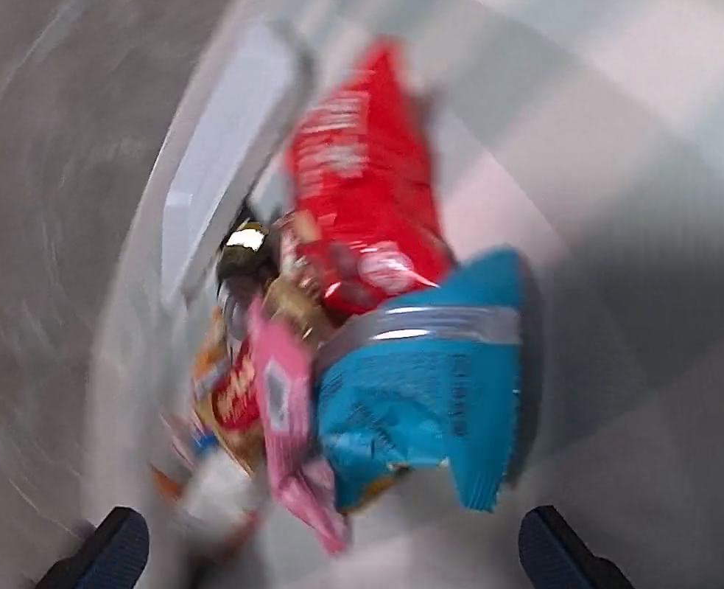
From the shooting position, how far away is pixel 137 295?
0.659 meters

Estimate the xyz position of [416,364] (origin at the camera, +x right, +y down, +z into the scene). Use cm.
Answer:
(1.5, 1.9, 12.3)

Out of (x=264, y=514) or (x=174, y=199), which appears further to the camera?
(x=174, y=199)

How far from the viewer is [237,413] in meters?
0.198

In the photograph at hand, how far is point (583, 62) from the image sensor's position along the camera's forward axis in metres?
0.145

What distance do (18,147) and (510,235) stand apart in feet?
1.841

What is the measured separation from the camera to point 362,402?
0.134 metres

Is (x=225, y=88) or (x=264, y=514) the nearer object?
(x=264, y=514)

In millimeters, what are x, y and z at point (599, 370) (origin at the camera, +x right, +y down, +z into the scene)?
(73, 20, 123)

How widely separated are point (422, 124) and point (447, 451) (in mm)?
161

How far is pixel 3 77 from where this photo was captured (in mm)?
345

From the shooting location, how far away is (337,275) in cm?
17.0

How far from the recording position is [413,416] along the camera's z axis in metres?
0.127

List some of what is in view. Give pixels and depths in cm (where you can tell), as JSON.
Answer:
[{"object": "teal bag", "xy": [426, 399], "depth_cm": 12.0}, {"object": "white tray", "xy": [241, 150]}, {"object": "red bag", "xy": [368, 185], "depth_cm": 17.0}]

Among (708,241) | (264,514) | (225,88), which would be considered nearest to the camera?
(708,241)

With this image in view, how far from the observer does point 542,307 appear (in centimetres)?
14.5

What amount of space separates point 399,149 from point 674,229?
107 mm

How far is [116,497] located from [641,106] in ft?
2.559
